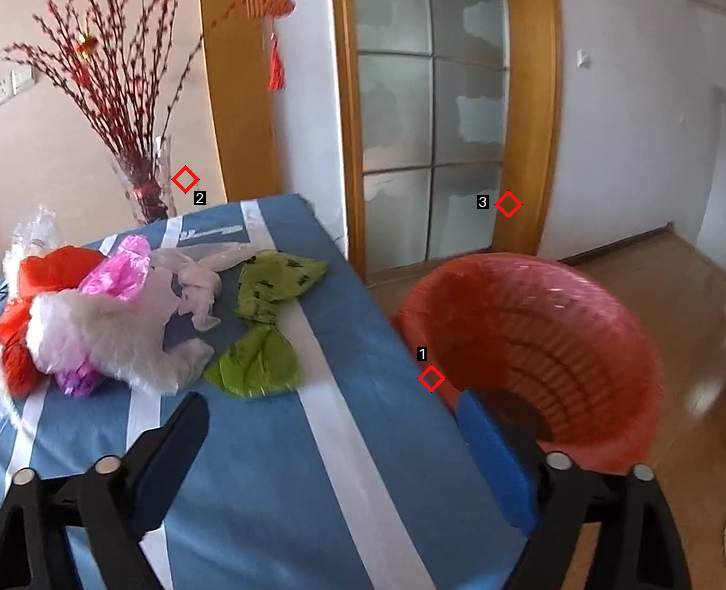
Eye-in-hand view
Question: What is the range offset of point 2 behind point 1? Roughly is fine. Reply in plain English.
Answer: The gap is 57 cm.

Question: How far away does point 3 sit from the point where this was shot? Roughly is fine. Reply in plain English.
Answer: 159 cm from the camera.

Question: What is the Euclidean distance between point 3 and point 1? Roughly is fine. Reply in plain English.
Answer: ~161 cm

